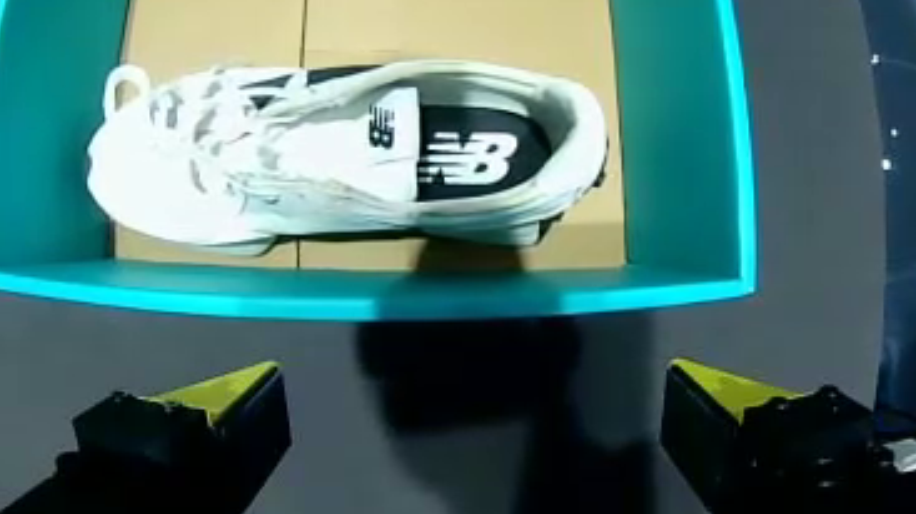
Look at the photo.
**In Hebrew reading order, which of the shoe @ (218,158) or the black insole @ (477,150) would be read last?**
the shoe

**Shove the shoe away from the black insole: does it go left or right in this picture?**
left

